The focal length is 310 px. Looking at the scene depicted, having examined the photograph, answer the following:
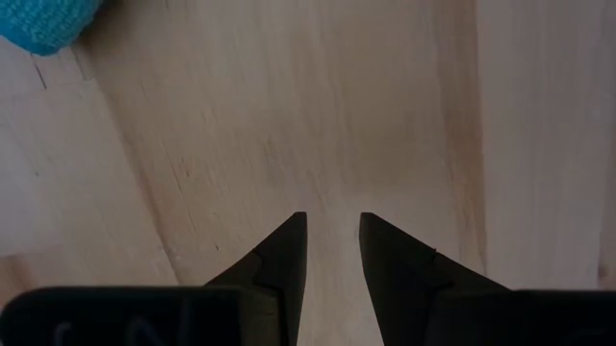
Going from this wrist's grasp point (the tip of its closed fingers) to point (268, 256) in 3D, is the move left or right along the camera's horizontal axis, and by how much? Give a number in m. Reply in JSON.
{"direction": "left", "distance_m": 0.020}

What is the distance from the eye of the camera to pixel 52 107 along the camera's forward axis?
0.382 ft

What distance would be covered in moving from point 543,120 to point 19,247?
0.723 feet

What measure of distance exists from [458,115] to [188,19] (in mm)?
101

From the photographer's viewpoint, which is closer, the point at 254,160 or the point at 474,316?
the point at 474,316

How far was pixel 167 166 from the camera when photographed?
12.2 centimetres

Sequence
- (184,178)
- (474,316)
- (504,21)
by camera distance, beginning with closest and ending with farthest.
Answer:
(474,316)
(504,21)
(184,178)

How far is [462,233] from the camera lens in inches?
5.01

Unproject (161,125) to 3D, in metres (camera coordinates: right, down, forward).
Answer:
(-0.056, -0.019, 0.117)

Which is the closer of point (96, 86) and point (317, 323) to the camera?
point (96, 86)

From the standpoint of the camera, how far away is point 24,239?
13.4 centimetres

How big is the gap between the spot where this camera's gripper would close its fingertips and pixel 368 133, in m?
0.04

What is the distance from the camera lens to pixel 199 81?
0.11 metres

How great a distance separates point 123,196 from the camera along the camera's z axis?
12.7cm

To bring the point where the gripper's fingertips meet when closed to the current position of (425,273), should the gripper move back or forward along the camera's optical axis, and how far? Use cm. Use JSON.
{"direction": "back", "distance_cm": 4.6}

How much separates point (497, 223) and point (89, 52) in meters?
0.17

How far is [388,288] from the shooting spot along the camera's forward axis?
0.259 feet

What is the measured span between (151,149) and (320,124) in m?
0.07

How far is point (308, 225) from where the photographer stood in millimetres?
128

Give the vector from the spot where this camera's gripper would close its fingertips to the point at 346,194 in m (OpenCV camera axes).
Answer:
(0.004, -0.012, 0.014)

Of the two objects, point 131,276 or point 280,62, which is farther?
point 131,276

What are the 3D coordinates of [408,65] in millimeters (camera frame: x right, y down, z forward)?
(34, -38, 108)

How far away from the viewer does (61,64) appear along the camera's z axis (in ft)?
0.37

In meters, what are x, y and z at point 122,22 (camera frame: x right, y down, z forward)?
(-0.065, -0.053, 0.107)

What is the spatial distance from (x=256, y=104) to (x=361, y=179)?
49 millimetres

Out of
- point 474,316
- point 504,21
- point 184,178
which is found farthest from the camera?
point 184,178

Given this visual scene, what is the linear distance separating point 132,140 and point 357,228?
95mm
